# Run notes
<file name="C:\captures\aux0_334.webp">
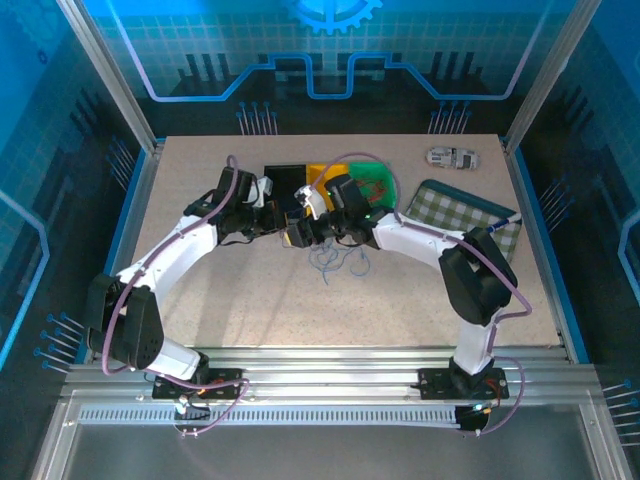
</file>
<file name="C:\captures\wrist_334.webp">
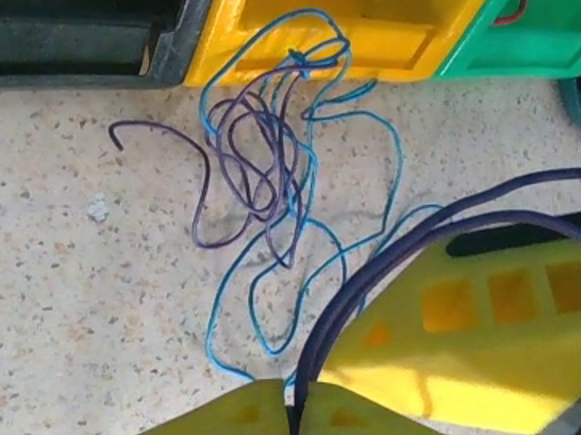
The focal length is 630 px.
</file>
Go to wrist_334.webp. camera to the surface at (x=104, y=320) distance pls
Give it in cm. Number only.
23.0
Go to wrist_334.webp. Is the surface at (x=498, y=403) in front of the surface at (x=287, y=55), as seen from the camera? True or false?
True.
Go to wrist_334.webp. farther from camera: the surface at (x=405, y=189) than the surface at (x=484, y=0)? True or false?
True.
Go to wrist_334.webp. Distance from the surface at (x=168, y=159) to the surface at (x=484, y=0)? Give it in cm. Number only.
14.2
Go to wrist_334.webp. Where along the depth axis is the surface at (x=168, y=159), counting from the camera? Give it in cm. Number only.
24.2
